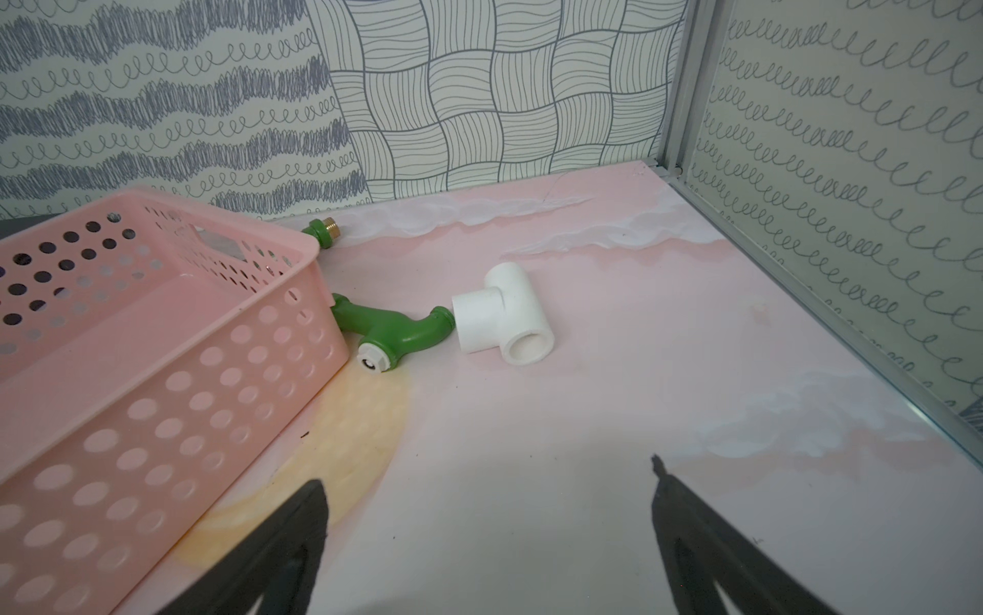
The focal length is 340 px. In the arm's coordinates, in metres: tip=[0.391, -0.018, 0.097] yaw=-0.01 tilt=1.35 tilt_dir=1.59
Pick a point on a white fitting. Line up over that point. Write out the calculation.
White fitting: pixel (499, 316)
Spot straight below the gripper: (507, 591)
Gap right in the picture ≈ 0.002 m
Gap up in the picture ≈ 0.123 m
Picture right, in the arm's axes = (cos(yaw), sin(yaw)) = (cos(-0.01), sin(-0.01)) = (1.000, -0.010)
Picture up, in the arm's axes = (-sin(yaw), cos(yaw)) = (0.010, 1.000)
Move = gap right × picture right + gap up × picture up = 0.002 × (1.000, -0.010) + 0.123 × (0.010, 1.000) = (0.003, 0.123) m
New position = tip + move = (0.391, -0.018) + (0.003, 0.123) = (0.394, 0.105) m
Distance to move = √(0.003² + 0.123²) = 0.123 m
Lined up already (within 0.02 m)? 0.123 ≥ 0.02, so no
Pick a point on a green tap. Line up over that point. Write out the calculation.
Green tap: pixel (397, 336)
Spot straight below the gripper: (507, 591)
Gap right in the picture ≈ -0.069 m
Gap up in the picture ≈ 0.125 m
Picture right, in the arm's axes = (cos(yaw), sin(yaw)) = (cos(-0.01), sin(-0.01)) = (1.000, -0.010)
Picture up, in the arm's axes = (-sin(yaw), cos(yaw)) = (0.010, 1.000)
Move = gap right × picture right + gap up × picture up = -0.069 × (1.000, -0.010) + 0.125 × (0.010, 1.000) = (-0.068, 0.126) m
New position = tip + move = (0.391, -0.018) + (-0.068, 0.126) = (0.323, 0.108) m
Distance to move = √((-0.068)² + 0.126²) = 0.143 m
Lined up already (within 0.02 m)? 0.143 ≥ 0.02, so no
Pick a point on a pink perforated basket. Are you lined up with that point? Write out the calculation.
Pink perforated basket: pixel (128, 457)
Spot straight below the gripper: (507, 591)
Gap right in the picture ≈ -0.153 m
Gap up in the picture ≈ 0.029 m
Picture right, in the arm's axes = (cos(yaw), sin(yaw)) = (cos(-0.01), sin(-0.01)) = (1.000, -0.010)
Picture up, in the arm's axes = (-sin(yaw), cos(yaw)) = (0.010, 1.000)
Move = gap right × picture right + gap up × picture up = -0.153 × (1.000, -0.010) + 0.029 × (0.010, 1.000) = (-0.153, 0.031) m
New position = tip + move = (0.391, -0.018) + (-0.153, 0.031) = (0.238, 0.013) m
Distance to move = √((-0.153)² + 0.031²) = 0.156 m
Lined up (within 0.02 m)? 0.156 ≥ 0.02, so no
